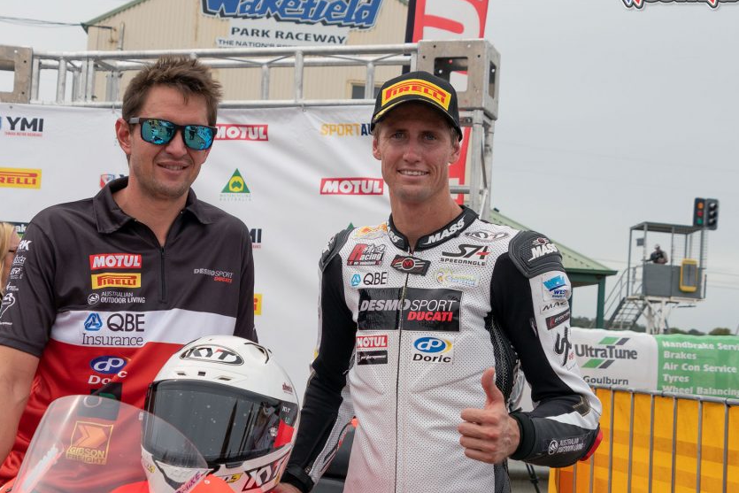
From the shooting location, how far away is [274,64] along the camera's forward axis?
6.42 meters

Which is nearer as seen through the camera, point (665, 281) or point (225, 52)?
point (225, 52)

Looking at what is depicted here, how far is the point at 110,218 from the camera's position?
2.52 metres

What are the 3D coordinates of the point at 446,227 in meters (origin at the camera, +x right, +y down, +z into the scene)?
(0.21, -0.05, 2.31)

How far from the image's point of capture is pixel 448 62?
5.79 m

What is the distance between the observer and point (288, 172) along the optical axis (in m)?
6.09

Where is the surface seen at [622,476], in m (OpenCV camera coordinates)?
(1.50, 1.36, 5.11)

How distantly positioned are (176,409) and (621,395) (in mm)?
3766

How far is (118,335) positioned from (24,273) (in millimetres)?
319

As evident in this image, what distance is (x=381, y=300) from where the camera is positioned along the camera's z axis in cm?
232

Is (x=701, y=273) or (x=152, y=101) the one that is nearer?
(x=152, y=101)

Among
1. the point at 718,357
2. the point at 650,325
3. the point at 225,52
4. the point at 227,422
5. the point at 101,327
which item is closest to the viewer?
the point at 227,422

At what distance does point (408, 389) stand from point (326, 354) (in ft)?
1.35

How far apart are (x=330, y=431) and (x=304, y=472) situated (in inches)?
5.5

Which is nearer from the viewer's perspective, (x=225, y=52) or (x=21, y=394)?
(x=21, y=394)

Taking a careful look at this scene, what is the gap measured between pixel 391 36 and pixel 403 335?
65.6ft

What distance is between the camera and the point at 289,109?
612 centimetres

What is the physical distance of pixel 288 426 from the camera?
224cm

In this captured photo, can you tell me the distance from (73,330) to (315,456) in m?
0.80

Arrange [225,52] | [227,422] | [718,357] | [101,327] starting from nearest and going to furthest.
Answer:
1. [227,422]
2. [101,327]
3. [225,52]
4. [718,357]

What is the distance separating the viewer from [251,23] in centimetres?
2141

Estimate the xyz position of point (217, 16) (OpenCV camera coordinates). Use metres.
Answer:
(-3.88, -5.87, 21.37)

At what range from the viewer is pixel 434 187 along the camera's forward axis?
2290 mm
